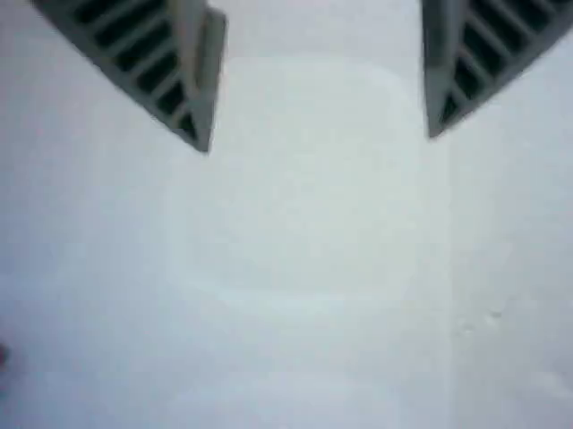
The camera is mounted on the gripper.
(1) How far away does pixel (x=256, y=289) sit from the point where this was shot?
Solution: The camera is 7.6 in from pixel (x=256, y=289).
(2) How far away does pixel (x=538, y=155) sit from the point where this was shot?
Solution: The camera is 7.1 in from pixel (x=538, y=155).
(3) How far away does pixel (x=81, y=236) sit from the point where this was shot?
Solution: The camera is 7.4 in from pixel (x=81, y=236).
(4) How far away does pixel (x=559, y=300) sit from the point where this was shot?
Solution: The camera is 7.6 in from pixel (x=559, y=300).
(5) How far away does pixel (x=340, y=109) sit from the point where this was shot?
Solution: The camera is 7.0 in from pixel (x=340, y=109).
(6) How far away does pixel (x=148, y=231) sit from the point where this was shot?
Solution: The camera is 7.4 in from pixel (x=148, y=231).
